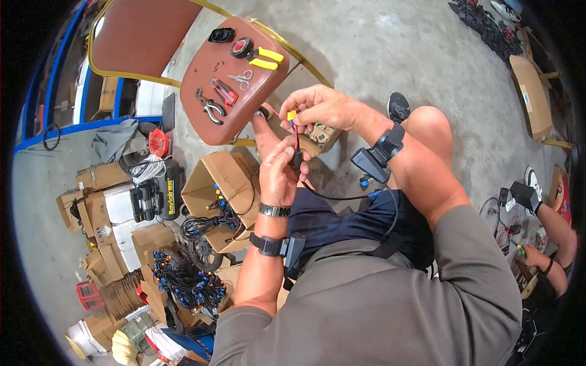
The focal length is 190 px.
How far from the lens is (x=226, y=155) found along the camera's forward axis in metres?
0.846

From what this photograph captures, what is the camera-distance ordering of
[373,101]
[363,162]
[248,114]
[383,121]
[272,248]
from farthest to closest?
[373,101], [248,114], [272,248], [363,162], [383,121]

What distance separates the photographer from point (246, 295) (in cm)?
31.3

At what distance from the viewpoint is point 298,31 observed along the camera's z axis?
723 mm

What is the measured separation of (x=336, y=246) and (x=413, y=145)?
26.5 cm

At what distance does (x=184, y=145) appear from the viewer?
127.4cm

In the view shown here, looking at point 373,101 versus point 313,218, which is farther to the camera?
point 373,101

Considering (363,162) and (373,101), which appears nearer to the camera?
(363,162)

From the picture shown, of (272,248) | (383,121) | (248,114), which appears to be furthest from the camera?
(248,114)

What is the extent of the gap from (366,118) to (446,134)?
6.64 inches

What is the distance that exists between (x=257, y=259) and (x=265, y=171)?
16.7 centimetres

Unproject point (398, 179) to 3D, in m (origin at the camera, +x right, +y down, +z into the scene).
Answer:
(0.171, -0.012, 0.286)

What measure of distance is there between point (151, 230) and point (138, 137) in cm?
86.2

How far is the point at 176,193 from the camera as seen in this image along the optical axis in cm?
124.4

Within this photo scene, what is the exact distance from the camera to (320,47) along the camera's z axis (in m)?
0.712

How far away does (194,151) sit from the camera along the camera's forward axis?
1247 mm

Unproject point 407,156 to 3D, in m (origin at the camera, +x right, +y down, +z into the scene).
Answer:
(0.169, -0.045, 0.252)

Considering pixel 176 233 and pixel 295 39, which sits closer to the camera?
pixel 295 39

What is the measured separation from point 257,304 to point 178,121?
148.9 centimetres

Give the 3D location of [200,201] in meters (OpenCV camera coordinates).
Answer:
(-0.565, 0.086, 0.979)

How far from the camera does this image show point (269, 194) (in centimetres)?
33.0

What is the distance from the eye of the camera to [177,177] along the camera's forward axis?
1.210 metres

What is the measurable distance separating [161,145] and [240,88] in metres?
1.249
